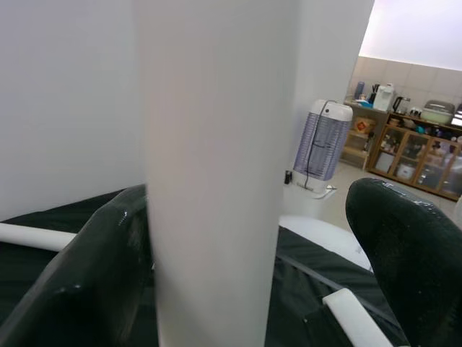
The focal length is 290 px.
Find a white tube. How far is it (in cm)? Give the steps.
Location: (52, 240)
Endpoints: (35, 247), (37, 229)
Apparent size = √((37 - 35)² + (247 - 229)²) = 18 px
Physical size ≈ 3.0 cm
Depth = focal length · physical size / apparent size = 290 · 3.0 / 18 = 48.3 cm
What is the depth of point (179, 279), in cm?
7.2
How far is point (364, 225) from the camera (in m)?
0.088
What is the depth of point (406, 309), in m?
0.069
